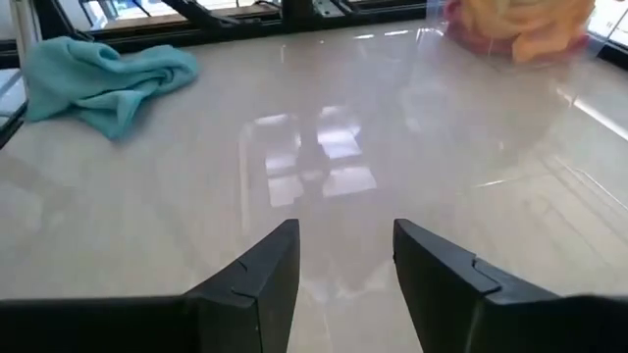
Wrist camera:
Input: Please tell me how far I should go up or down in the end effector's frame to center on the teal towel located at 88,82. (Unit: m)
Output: up by 0.031
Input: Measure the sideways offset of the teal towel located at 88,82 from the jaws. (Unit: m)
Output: left by 0.274
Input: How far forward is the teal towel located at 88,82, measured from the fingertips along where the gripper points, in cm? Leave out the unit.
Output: 27.9
